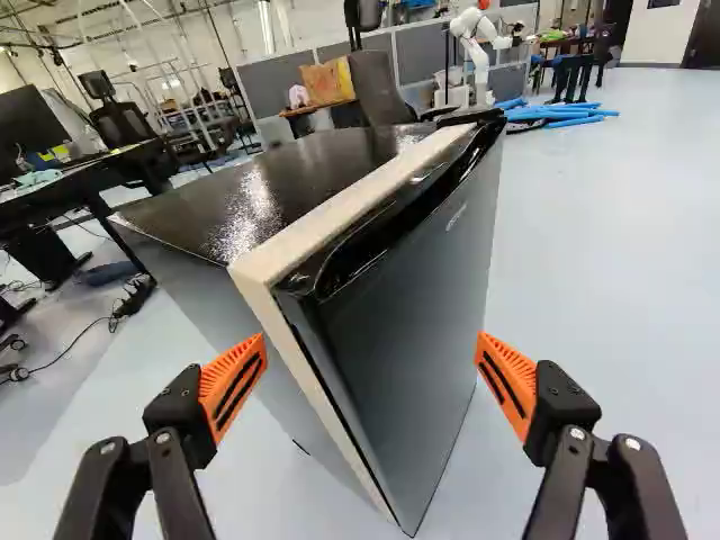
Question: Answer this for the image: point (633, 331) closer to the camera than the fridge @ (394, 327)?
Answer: no

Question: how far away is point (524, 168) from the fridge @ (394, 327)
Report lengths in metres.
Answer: 2.613 m

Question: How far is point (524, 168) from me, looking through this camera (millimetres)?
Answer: 2292 mm

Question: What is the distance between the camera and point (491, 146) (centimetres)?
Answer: 37.8 cm

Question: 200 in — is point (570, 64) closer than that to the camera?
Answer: yes

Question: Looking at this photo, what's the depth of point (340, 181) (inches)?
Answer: 12.0 in

